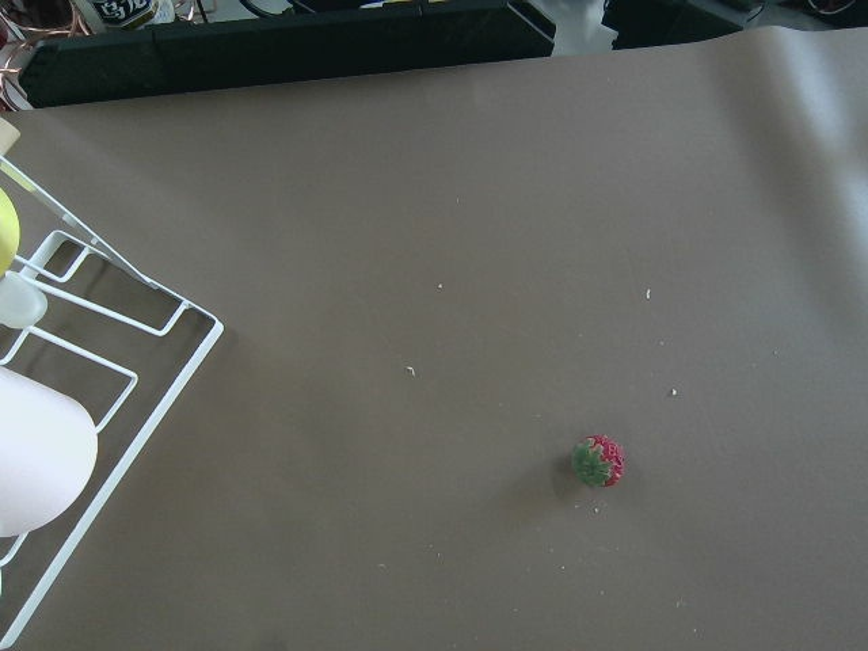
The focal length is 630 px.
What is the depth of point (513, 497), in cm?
40.2
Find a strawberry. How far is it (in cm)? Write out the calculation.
Pixel: (598, 457)
Opposite edges: (573, 461), (623, 461)
Span in the image = 623 − 573 = 50 px
True span ≈ 3.0 cm
Distance from the camera = focal length × true span ÷ span in the image = 630 × 3.0 ÷ 50 = 37.8 cm
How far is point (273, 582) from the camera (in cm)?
38.1
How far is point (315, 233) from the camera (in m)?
0.44
